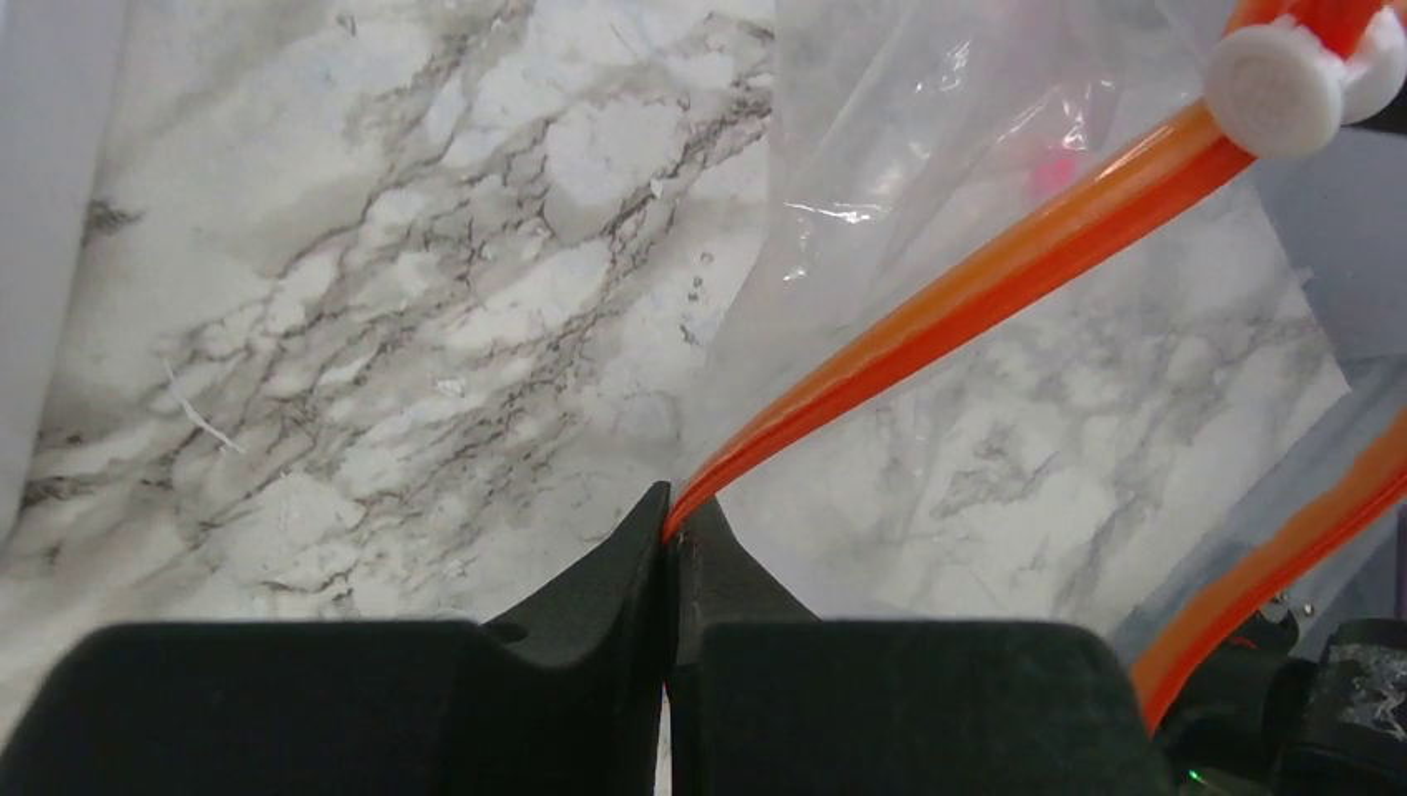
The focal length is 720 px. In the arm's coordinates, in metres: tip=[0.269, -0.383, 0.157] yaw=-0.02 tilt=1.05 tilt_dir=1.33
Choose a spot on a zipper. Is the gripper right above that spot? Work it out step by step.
Zipper: at (963, 282)
Going straight down, the gripper lands at: (554, 499)
Gap right in the picture ≈ 0.018 m
Gap up in the picture ≈ 0.028 m
Picture right, in the arm's axes = (cos(yaw), sin(yaw)) = (cos(-0.02), sin(-0.02)) = (1.000, -0.020)
Picture up, in the arm's axes = (-sin(yaw), cos(yaw)) = (0.020, 1.000)
Move = gap right × picture right + gap up × picture up = 0.018 × (1.000, -0.020) + 0.028 × (0.020, 1.000) = (0.019, 0.028) m
Target = tip + move = (0.269, -0.383) + (0.019, 0.028) = (0.288, -0.355) m
Distance to move = √(0.019² + 0.028²) = 0.034 m
Lined up (within 0.02 m)? 0.034 ≥ 0.02, so no
